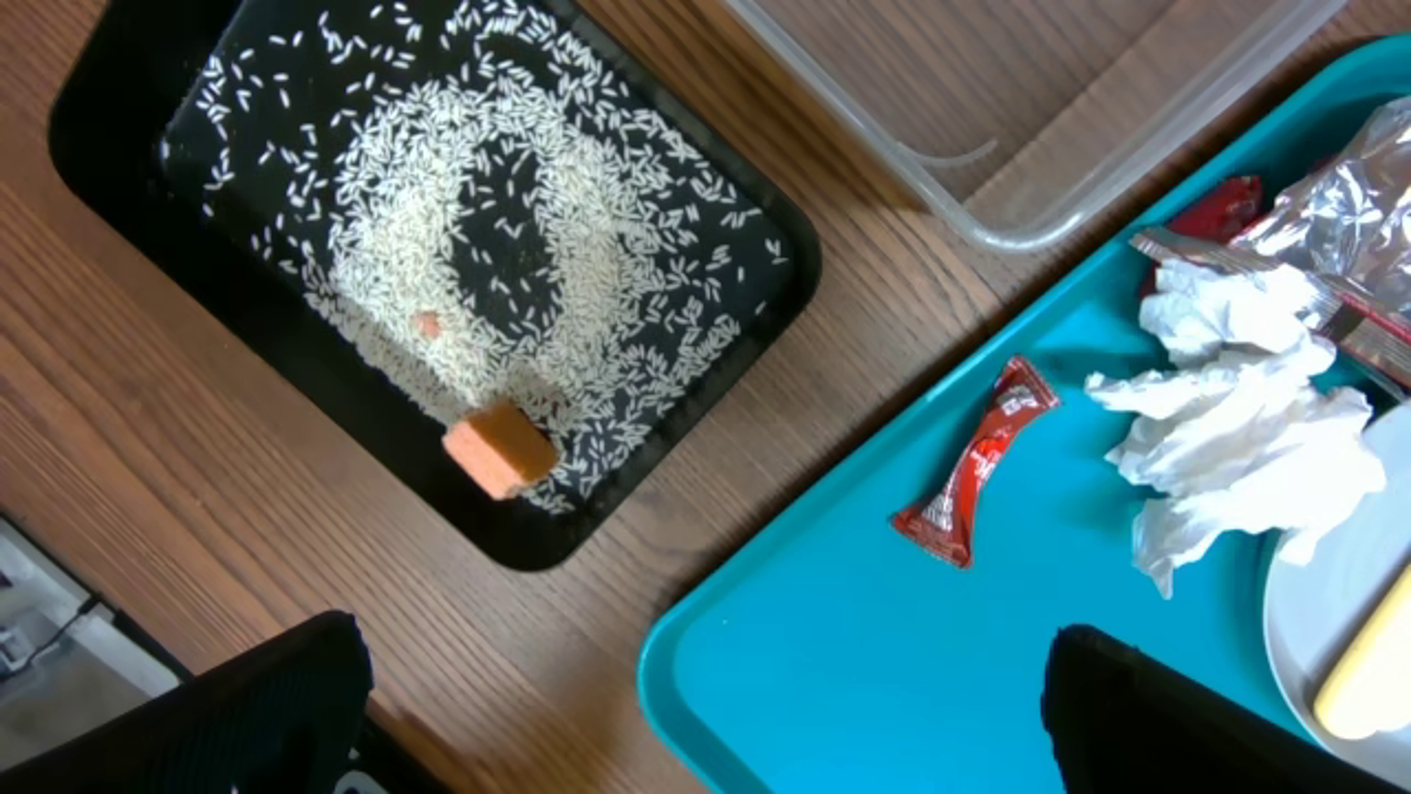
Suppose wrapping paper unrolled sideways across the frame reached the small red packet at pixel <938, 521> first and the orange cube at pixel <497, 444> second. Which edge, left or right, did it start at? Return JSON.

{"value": "right"}

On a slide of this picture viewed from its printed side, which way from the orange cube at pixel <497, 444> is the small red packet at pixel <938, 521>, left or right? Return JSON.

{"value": "right"}

